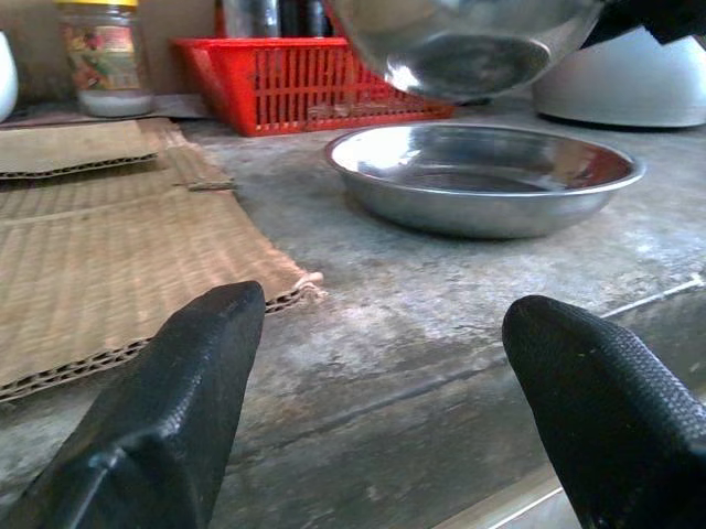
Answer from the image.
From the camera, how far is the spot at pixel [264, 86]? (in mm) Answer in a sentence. The estimated depth of the spot at pixel [264, 86] from the camera is 396 mm.
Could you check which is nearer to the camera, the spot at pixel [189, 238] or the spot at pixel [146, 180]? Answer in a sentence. Of the spot at pixel [189, 238] and the spot at pixel [146, 180], the lower depth value goes to the spot at pixel [189, 238].
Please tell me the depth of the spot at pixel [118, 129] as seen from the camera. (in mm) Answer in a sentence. Along the camera's viewing axis, the spot at pixel [118, 129] is 360 mm out.
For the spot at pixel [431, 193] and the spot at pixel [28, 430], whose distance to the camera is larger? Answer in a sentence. Ranking the spot at pixel [431, 193] and the spot at pixel [28, 430] by depth, the farther comes out as the spot at pixel [431, 193].
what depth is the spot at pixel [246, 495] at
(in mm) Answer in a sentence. The estimated depth of the spot at pixel [246, 495] from the camera is 111 mm.
